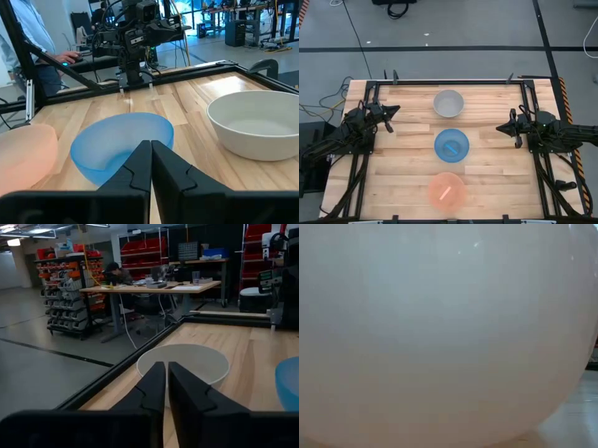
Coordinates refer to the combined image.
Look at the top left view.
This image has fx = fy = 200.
Is the blue bowl seen at column 122, row 146 to the gripper's left or to its right?
left
Forward distance along the gripper's axis, fingertips to the blue bowl seen at column 122, row 146?
23.6 cm
